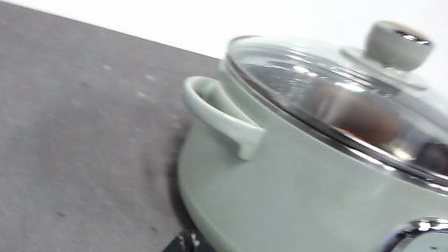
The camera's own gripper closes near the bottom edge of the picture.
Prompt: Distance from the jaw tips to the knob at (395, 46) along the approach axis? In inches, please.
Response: 6.3 inches

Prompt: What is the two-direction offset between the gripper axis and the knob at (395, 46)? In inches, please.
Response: Right: 5.6 inches / up: 2.3 inches

